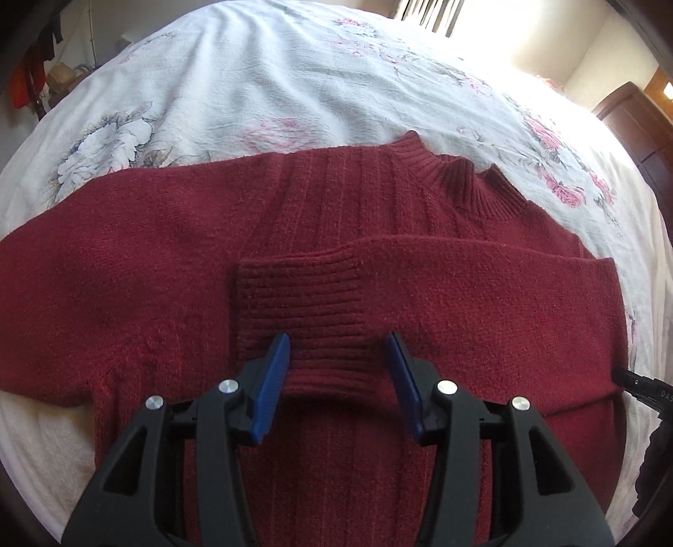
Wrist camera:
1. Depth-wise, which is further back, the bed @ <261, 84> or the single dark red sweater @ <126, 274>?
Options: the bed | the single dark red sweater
the bed
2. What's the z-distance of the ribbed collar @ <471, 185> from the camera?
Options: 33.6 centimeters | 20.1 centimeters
20.1 centimeters
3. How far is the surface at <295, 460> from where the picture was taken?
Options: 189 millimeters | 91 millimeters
91 millimeters
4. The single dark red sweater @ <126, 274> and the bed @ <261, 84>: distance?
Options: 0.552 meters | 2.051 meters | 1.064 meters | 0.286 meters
0.286 meters
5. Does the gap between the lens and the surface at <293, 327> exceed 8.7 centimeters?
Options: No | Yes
Yes
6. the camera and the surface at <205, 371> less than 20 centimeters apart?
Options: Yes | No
Yes
